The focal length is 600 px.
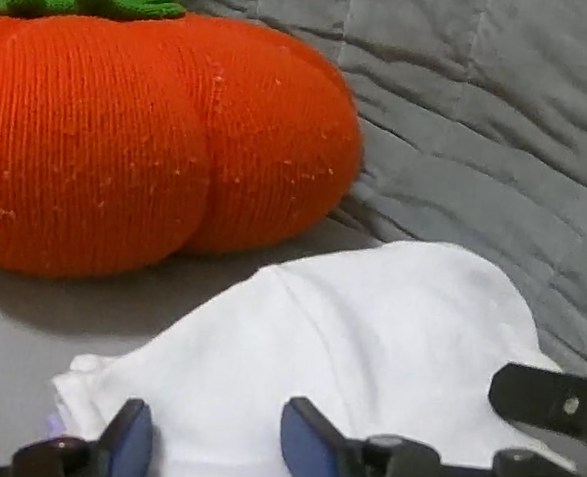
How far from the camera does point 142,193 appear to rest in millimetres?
255

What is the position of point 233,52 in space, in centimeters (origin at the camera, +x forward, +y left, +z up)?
(31.5, 3.1, 10.1)

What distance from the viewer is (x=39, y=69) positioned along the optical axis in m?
0.25

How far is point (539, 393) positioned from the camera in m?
0.16

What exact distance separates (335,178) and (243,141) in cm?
6.4

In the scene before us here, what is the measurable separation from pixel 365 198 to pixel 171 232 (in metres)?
0.18

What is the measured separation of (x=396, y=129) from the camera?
1.520ft

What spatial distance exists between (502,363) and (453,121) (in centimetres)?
28.6

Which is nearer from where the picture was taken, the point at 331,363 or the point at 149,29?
the point at 331,363

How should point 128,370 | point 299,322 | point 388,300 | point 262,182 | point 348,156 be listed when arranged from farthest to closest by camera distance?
point 348,156, point 262,182, point 388,300, point 299,322, point 128,370

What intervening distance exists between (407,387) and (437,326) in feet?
0.10

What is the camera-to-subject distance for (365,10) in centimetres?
49.5

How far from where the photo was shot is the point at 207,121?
277mm

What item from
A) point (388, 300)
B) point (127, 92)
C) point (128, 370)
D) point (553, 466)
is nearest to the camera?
point (553, 466)

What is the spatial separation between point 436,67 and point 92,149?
297 mm

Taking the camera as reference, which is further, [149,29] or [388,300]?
[149,29]

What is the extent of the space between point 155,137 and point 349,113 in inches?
5.24

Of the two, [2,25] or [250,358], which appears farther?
[2,25]

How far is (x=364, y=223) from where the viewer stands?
1.324 ft

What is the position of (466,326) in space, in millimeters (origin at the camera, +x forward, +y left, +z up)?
(198, -60, -29)

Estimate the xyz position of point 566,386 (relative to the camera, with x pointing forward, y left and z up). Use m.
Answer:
(0.148, -0.075, -0.039)

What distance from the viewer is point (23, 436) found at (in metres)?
0.20

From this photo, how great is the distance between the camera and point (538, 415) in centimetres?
15.6
